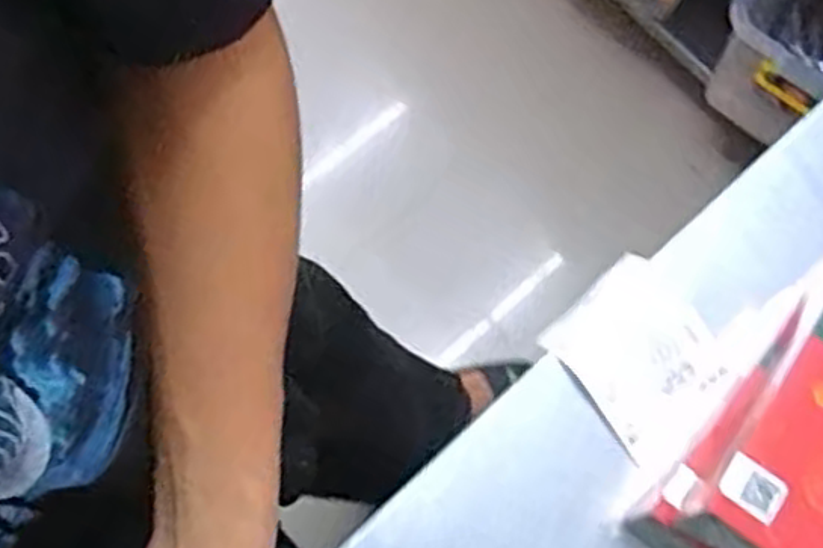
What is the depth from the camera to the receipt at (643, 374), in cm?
52.7
